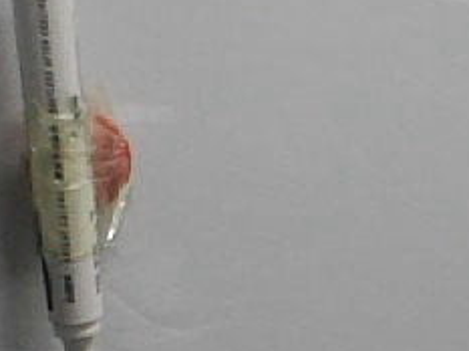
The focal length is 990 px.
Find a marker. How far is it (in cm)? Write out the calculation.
Pixel: (59, 132)
Endpoints: (31, 152), (91, 145)
Size in pixels = sqrt((91 - 31)**2 + (152 - 145)**2) = 60 px
Actual size ~ 1.5 cm
Depth = focal length * actual size / size in pixels = 990 * 1.5 / 60 = 24.8 cm
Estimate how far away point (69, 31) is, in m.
0.254
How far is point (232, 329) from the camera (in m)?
0.324
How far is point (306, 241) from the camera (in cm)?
33.4
